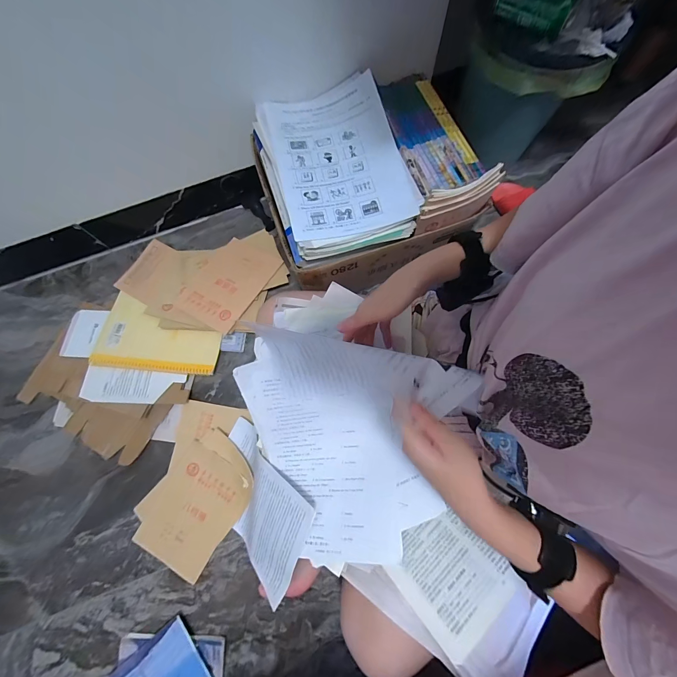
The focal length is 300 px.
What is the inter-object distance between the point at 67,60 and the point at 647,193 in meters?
0.972

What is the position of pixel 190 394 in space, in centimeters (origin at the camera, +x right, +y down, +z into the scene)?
(-30.5, 11.5, 62.2)

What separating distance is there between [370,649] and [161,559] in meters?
0.411

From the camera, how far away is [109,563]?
56.3 cm

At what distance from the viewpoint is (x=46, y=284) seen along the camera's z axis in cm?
70.5

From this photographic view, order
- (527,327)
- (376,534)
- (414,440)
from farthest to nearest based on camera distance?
(376,534) → (414,440) → (527,327)

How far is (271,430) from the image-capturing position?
0.506m

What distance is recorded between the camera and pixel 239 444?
59.3 centimetres

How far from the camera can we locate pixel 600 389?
0.208 meters

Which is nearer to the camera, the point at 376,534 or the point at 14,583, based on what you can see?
the point at 376,534

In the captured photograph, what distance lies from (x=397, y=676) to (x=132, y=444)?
57.4 cm

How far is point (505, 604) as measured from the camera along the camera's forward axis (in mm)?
352

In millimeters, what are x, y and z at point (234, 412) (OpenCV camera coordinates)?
(-211, 151, 613)

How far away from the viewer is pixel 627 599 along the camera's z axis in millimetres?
256

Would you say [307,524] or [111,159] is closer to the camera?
[307,524]

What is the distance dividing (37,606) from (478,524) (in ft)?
2.611

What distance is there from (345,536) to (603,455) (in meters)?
0.349

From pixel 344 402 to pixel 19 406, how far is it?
2.298ft

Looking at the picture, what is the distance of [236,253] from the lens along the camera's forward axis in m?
0.686

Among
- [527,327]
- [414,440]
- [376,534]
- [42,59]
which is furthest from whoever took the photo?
[42,59]

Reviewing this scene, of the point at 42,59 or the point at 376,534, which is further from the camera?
the point at 42,59

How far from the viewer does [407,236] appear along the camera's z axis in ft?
1.699

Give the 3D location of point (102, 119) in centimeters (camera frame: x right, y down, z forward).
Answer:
(-53.7, -49.8, 68.9)
